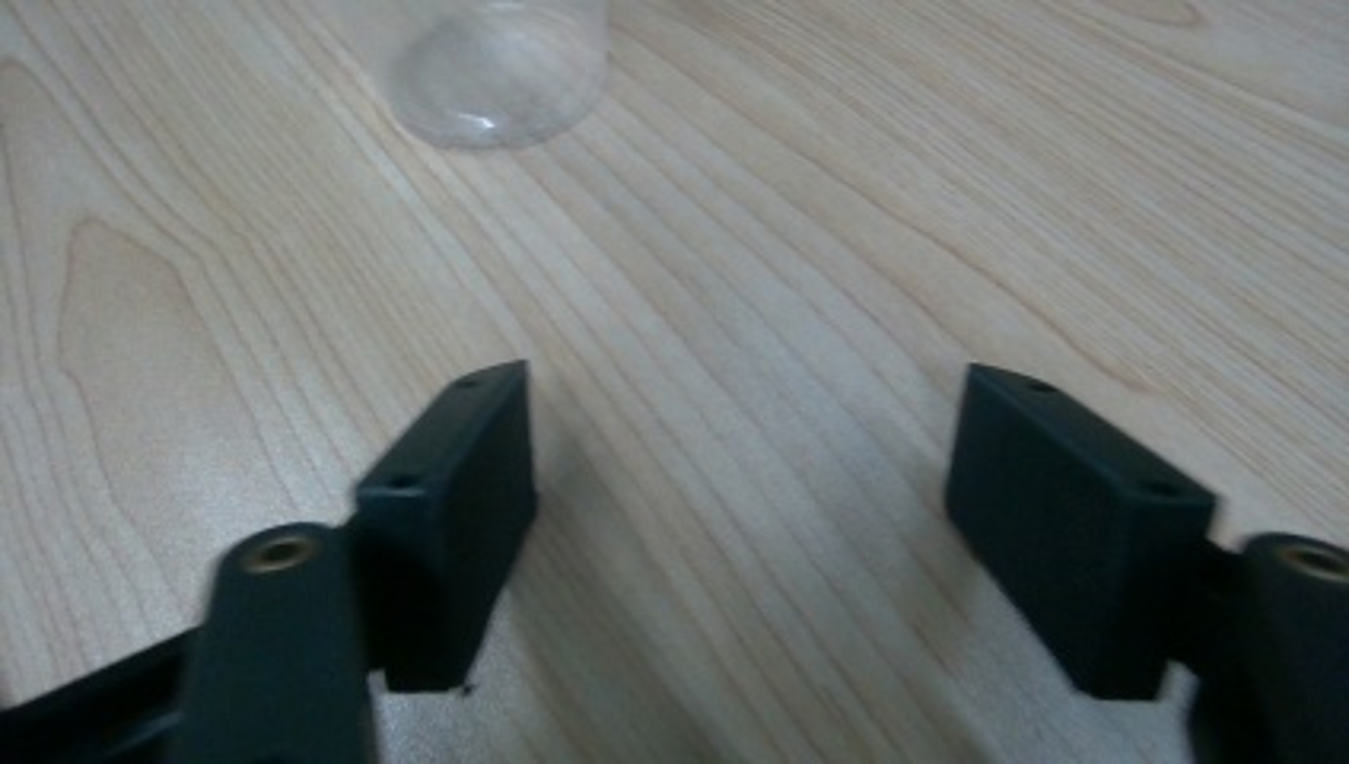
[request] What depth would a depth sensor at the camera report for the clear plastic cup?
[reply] 152 millimeters
